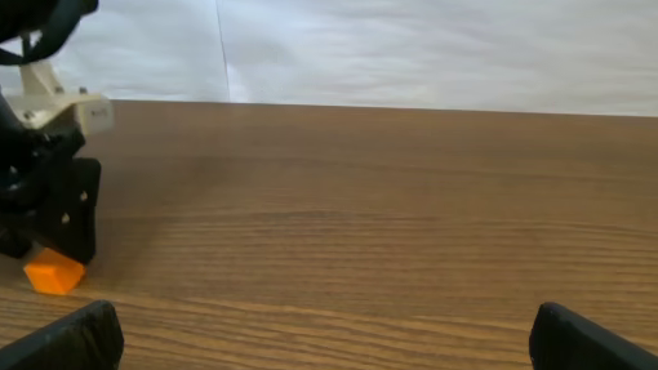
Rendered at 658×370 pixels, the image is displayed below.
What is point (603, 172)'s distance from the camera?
1.569ft

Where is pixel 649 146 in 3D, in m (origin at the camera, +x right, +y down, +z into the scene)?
(0.401, -0.048, 0.529)

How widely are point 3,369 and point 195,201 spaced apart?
14.90 inches

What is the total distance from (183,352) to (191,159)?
0.28 metres

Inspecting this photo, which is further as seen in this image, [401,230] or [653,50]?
[653,50]

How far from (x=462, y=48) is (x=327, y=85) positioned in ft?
0.63

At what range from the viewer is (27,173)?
25.4 centimetres

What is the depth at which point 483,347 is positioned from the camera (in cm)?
28.9

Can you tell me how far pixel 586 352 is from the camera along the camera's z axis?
0.252 ft

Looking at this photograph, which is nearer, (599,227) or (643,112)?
(599,227)

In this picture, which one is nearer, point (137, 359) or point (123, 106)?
point (137, 359)

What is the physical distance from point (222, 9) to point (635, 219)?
54.6 centimetres

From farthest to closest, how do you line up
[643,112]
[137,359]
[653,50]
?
[643,112], [653,50], [137,359]

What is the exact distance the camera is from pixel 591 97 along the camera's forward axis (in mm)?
588

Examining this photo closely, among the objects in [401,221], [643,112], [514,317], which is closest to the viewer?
[514,317]

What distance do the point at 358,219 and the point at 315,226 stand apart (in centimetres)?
4.2

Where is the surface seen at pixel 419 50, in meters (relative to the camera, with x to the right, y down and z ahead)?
(0.124, -0.183, 0.580)

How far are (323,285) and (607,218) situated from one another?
0.29m

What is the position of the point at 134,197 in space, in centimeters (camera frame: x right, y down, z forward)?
(-20.5, 1.4, 44.4)

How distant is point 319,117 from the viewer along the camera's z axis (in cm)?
60.7

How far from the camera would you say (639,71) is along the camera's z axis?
1.843 feet

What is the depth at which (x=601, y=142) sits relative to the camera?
0.54 m

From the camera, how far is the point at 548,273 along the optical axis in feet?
1.14
